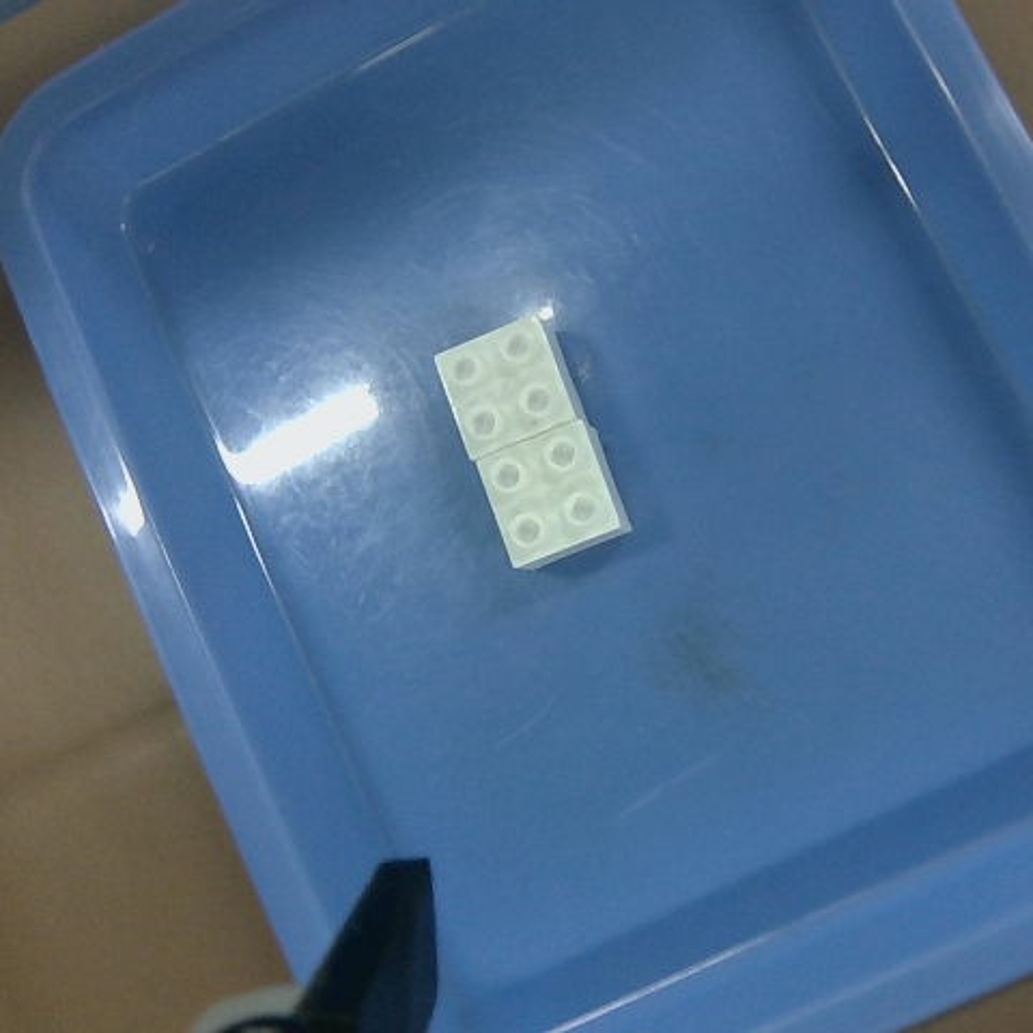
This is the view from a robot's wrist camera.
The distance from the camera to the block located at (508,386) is 27.6 cm.
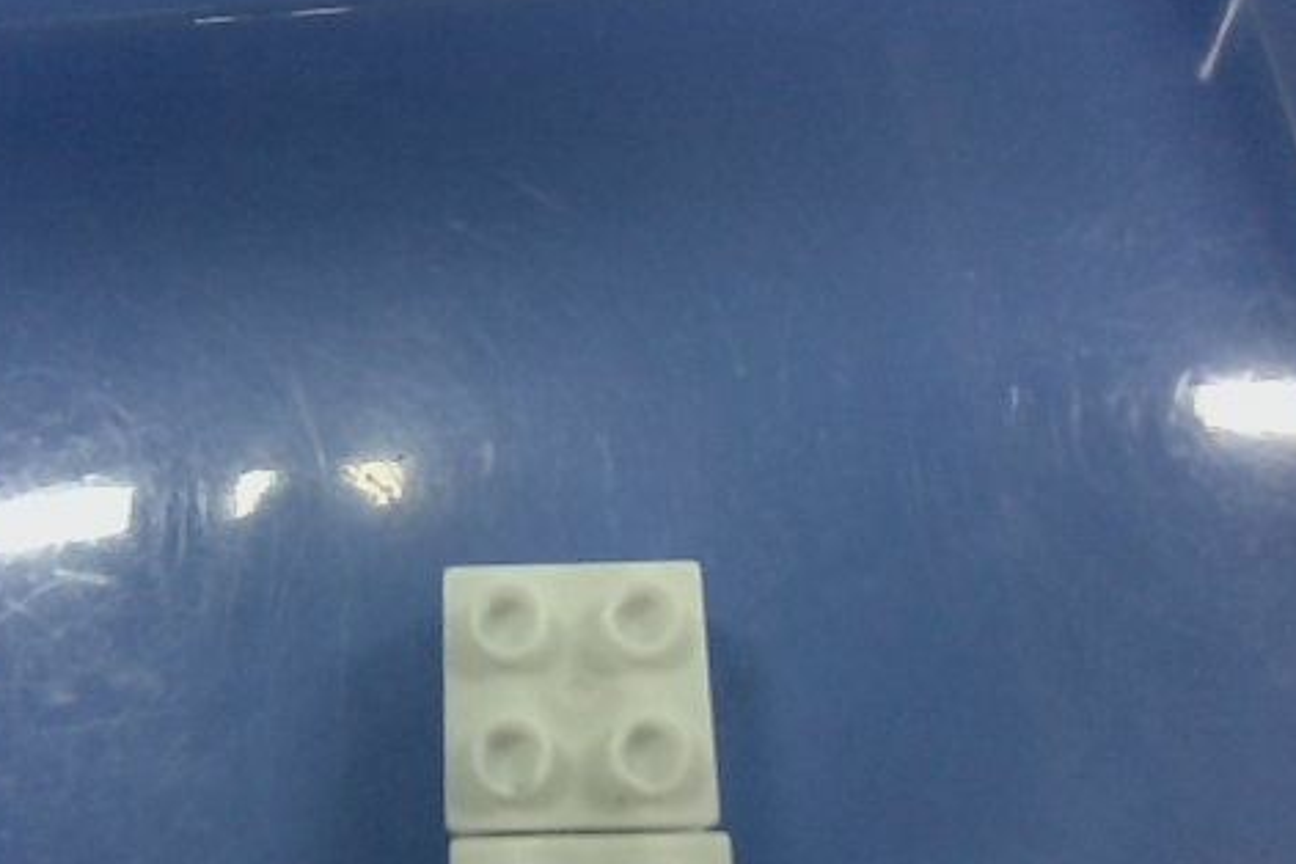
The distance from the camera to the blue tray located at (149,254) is 19.8 cm.
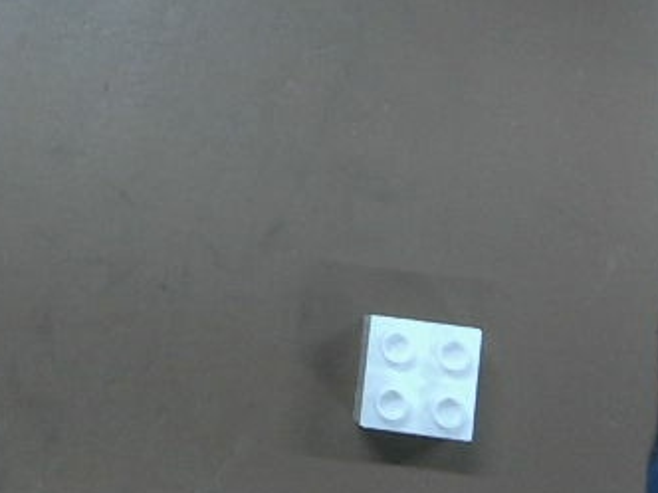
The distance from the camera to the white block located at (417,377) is 25.9 cm.
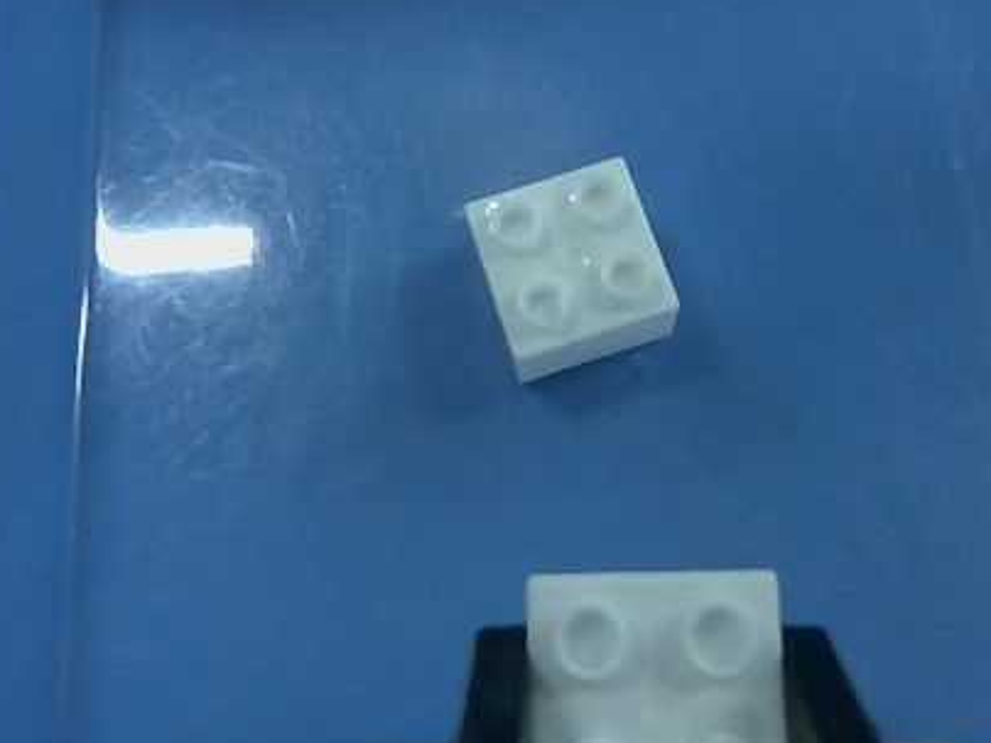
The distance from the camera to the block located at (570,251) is 21.4 cm.
